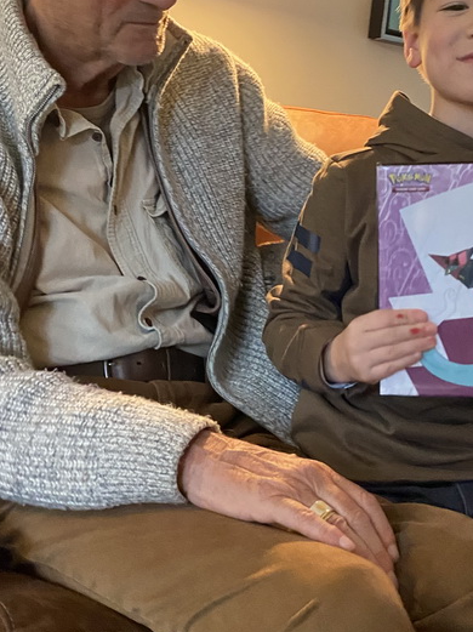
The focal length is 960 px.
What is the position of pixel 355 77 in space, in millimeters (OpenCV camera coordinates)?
(285, -571, 2266)

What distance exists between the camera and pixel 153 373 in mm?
1162

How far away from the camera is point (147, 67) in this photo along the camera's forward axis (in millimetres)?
1255

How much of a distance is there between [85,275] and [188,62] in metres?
0.38

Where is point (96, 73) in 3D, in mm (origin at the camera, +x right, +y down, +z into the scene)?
(-177, -307, 1199)

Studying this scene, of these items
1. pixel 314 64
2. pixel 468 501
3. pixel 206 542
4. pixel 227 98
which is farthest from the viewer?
pixel 314 64

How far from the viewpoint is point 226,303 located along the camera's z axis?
122 centimetres

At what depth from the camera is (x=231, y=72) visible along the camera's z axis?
139 centimetres

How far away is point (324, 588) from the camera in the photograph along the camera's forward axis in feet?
2.42

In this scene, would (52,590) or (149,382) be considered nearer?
(52,590)

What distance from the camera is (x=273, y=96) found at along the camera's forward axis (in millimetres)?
2150

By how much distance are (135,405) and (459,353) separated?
338 millimetres

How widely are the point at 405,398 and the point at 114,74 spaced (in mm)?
561

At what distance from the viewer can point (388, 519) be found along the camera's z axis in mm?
938

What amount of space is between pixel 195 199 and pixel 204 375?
0.75 ft

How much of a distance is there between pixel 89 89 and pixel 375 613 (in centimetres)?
78

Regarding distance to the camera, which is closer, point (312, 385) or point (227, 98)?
point (312, 385)

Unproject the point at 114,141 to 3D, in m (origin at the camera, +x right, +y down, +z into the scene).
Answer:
(-0.15, -0.22, 1.20)

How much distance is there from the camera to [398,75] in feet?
7.69

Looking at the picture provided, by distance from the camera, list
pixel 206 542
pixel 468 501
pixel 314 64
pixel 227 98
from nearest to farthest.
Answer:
pixel 206 542 → pixel 468 501 → pixel 227 98 → pixel 314 64

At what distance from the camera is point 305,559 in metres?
0.77

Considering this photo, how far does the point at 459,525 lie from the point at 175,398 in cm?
39
